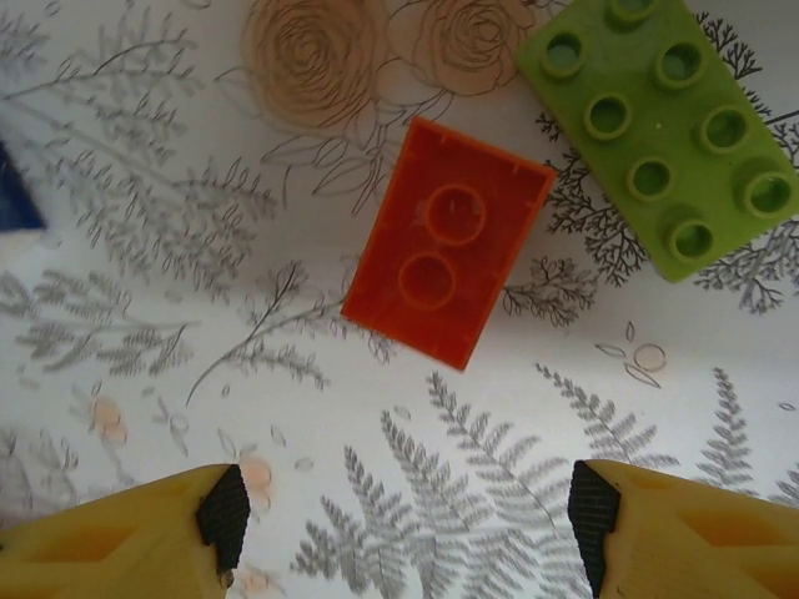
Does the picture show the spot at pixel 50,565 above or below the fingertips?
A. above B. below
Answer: B.
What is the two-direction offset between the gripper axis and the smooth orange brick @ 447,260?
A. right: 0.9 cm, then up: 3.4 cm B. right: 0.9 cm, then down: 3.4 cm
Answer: A.
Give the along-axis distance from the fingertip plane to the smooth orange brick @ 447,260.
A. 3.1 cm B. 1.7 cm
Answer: A.
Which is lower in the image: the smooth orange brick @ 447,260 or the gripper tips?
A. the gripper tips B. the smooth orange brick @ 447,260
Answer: A.
